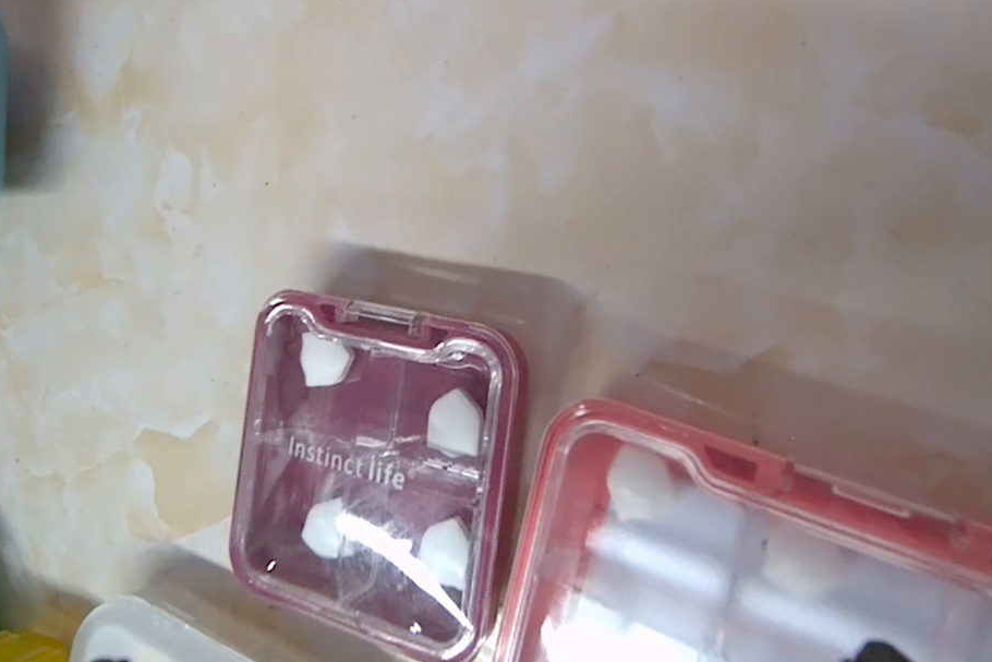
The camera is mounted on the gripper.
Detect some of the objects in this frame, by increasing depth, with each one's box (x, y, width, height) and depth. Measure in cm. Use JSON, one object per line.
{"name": "white pill", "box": [760, 526, 87, 74], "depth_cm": 14.0}
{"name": "white pill", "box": [606, 444, 72, 77], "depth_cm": 14.8}
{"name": "white pill", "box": [416, 517, 55, 74], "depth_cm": 15.9}
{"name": "white pill", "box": [426, 389, 58, 68], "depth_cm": 16.1}
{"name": "white pill", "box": [302, 498, 44, 63], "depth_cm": 17.0}
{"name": "white pill", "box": [300, 334, 52, 54], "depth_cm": 17.4}

